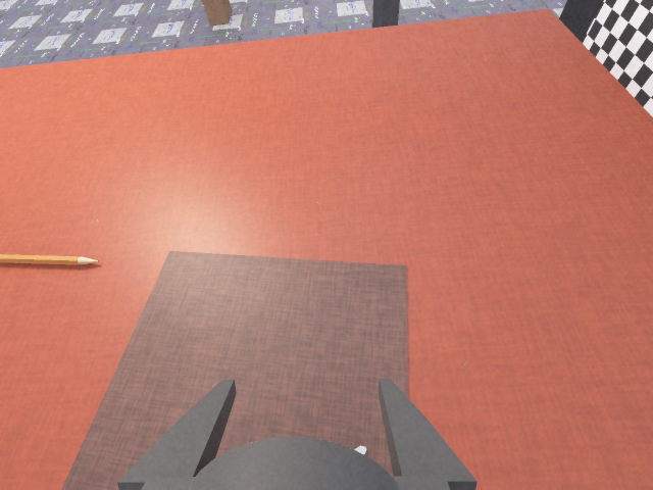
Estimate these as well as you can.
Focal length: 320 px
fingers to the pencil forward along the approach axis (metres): 0.205
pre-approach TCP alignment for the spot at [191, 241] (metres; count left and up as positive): (0.142, 0.001)
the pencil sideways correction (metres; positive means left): 0.295
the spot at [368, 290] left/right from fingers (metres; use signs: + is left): -0.049
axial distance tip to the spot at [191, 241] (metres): 0.220
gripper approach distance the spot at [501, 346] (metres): 0.108
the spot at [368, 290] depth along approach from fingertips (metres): 0.155
